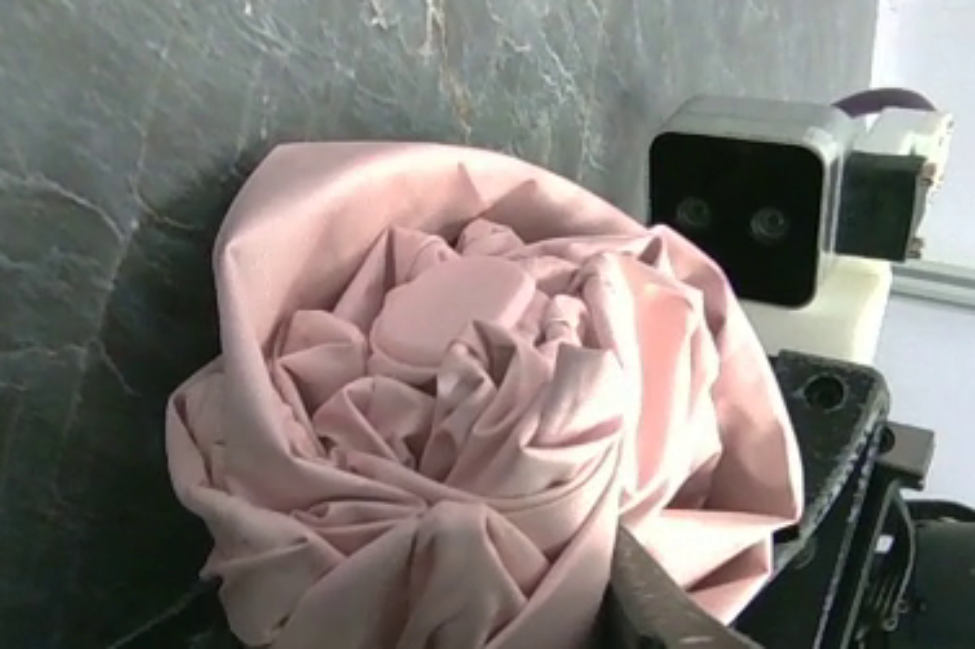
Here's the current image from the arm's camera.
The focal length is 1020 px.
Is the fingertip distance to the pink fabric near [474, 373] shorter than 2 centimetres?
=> no
